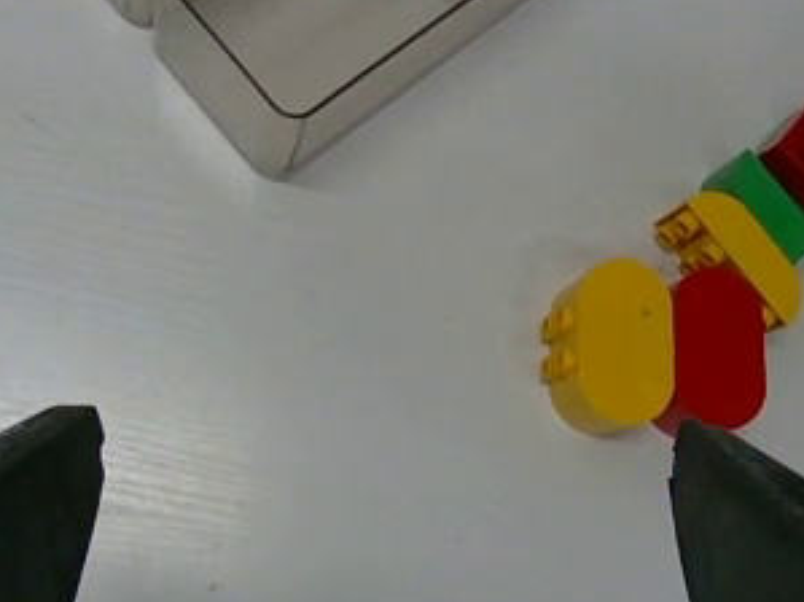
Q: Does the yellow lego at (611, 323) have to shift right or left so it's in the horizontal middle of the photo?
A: Left.
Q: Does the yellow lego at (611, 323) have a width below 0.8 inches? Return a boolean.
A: False
